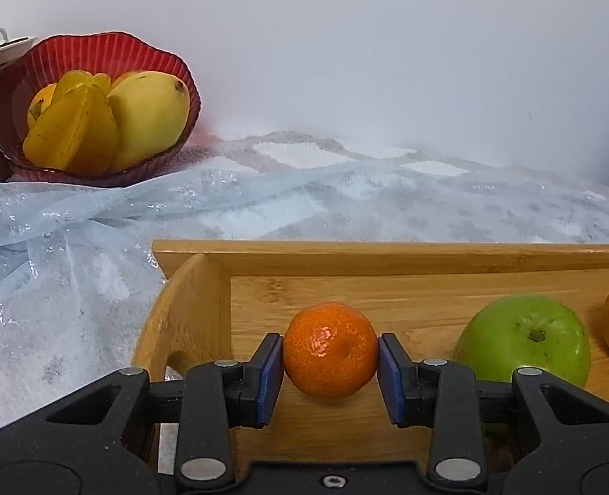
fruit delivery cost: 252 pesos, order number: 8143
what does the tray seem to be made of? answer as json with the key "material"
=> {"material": "wood"}
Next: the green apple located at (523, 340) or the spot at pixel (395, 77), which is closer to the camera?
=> green apple located at (523, 340)
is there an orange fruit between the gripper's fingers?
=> yes, there's a round orange fruit between the fingers.
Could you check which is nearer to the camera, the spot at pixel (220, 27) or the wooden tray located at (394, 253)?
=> wooden tray located at (394, 253)
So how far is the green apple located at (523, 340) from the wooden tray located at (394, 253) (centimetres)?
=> 11.3
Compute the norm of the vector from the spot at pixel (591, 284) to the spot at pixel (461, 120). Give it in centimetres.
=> 37.2
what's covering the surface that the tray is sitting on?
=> a see-through plastic cover
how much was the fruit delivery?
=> 252 pesos
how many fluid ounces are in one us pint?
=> 16 fluid ounces
